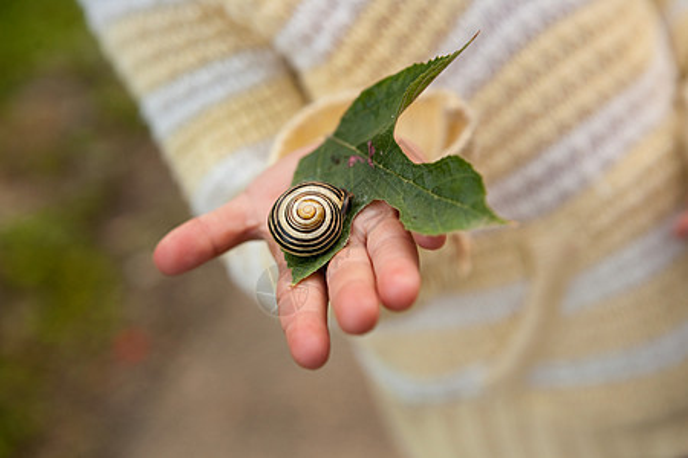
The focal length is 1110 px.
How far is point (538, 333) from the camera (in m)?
0.42
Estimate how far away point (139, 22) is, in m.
0.40
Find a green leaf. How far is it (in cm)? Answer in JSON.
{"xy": [392, 168], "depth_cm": 29.4}
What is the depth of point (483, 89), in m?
0.39
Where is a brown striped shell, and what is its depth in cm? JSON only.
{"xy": [308, 217], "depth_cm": 29.3}
